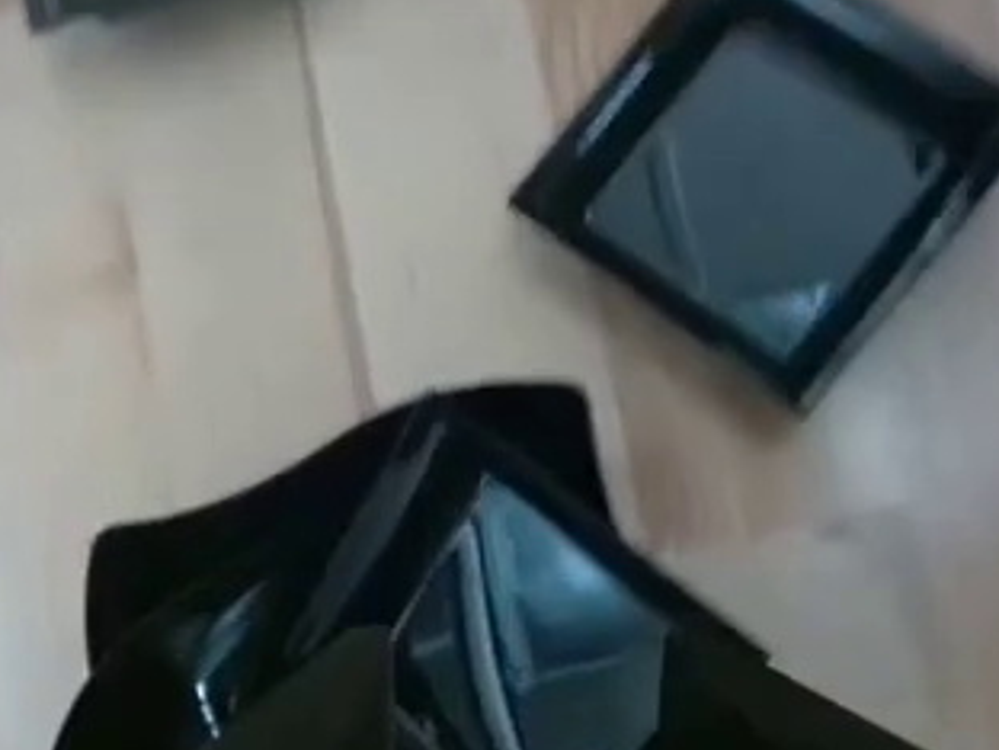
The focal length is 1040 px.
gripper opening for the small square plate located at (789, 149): 63 mm.
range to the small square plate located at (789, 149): 177 mm.
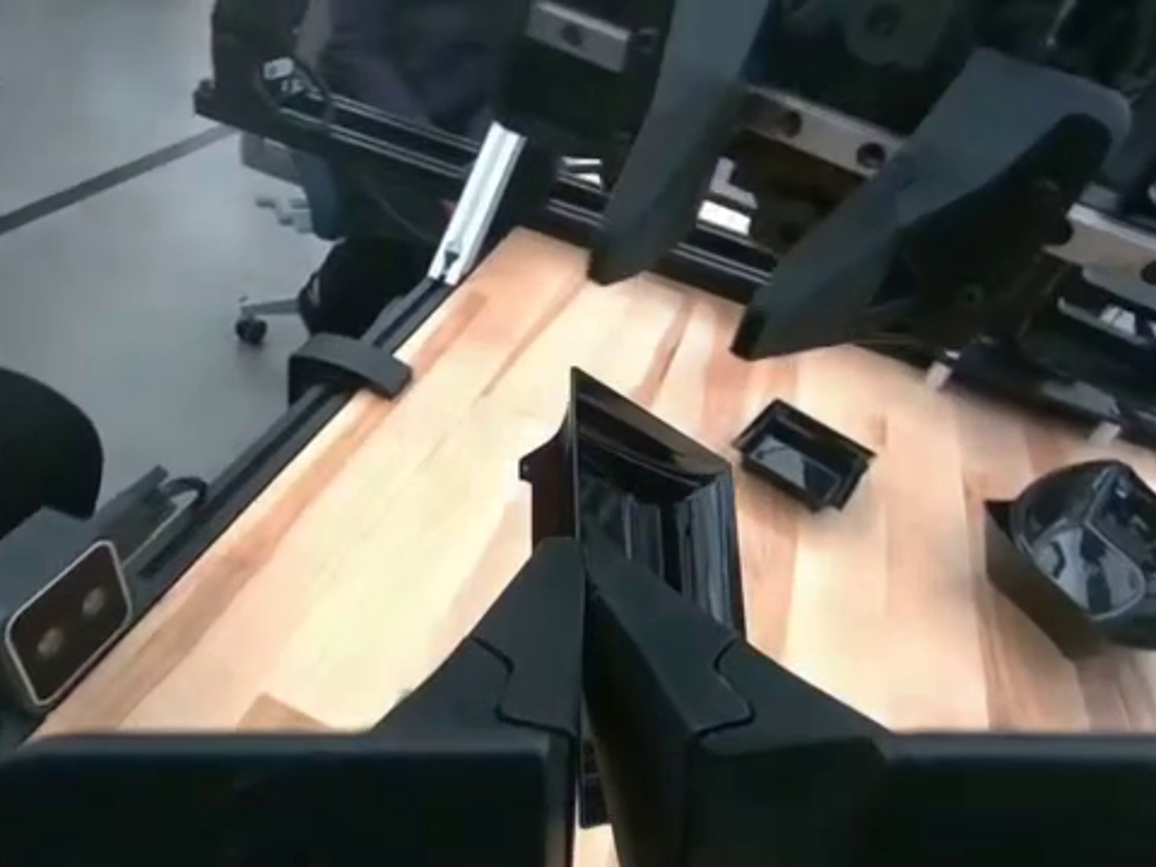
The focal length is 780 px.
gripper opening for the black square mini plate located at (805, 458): 63 mm.
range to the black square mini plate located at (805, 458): 423 mm.
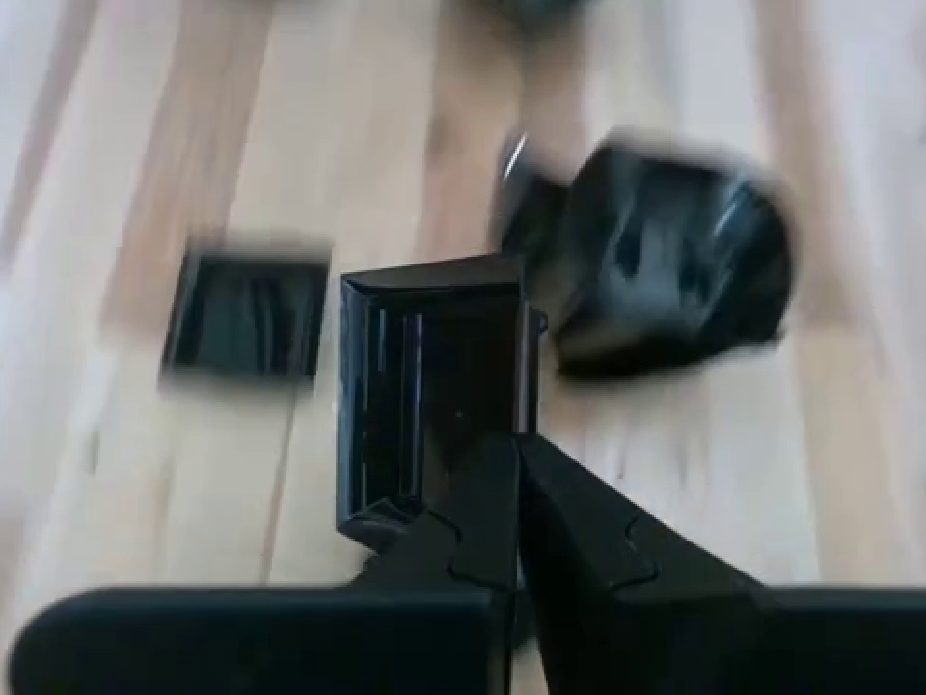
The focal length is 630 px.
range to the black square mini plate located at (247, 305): 268 mm.
